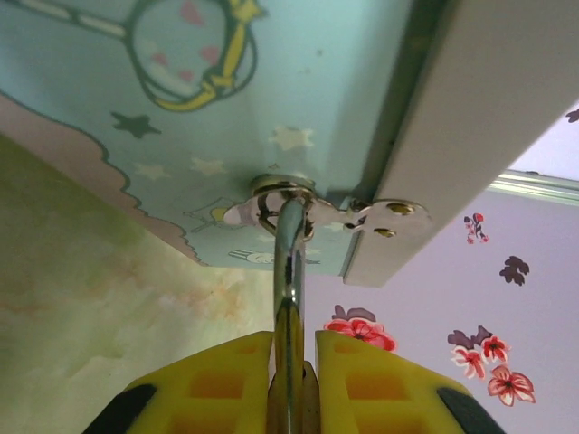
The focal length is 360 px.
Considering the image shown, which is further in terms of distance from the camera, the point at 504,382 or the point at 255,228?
the point at 504,382

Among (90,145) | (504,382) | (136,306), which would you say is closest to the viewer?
(90,145)

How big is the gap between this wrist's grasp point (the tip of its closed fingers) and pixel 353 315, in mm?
549

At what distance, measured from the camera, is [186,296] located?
0.18 meters

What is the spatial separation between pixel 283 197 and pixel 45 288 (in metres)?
0.07

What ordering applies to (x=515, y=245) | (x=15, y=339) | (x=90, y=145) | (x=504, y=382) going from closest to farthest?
(x=90, y=145), (x=15, y=339), (x=504, y=382), (x=515, y=245)

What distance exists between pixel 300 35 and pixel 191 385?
2.52 inches

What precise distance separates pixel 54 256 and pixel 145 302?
57mm

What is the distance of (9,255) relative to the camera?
79 mm

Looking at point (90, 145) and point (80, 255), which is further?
point (80, 255)

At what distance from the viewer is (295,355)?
64mm

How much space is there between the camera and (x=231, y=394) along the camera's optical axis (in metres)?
0.07

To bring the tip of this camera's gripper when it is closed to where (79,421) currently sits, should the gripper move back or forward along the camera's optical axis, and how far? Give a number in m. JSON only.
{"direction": "forward", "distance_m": 0.021}

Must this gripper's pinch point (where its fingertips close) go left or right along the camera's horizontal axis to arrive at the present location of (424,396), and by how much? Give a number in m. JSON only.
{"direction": "right", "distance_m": 0.022}

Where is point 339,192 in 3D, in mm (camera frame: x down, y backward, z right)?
(-5, -71, 10)

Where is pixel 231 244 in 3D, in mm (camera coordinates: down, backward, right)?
(8, -106, -17)

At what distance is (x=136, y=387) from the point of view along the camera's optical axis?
64 millimetres

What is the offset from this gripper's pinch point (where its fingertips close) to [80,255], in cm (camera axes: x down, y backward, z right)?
(-1.9, -0.6, -6.1)

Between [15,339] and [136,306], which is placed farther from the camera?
[136,306]

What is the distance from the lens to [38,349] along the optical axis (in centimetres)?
9.3

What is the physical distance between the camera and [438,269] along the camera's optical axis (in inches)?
25.55

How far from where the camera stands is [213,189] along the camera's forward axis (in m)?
0.07

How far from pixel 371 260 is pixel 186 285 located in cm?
10.9

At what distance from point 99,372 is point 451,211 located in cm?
12.3

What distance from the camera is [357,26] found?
4.0 cm

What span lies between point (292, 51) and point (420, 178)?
0.106ft

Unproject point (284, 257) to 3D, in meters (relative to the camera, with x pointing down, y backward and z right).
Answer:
(0.007, -0.066, -0.001)
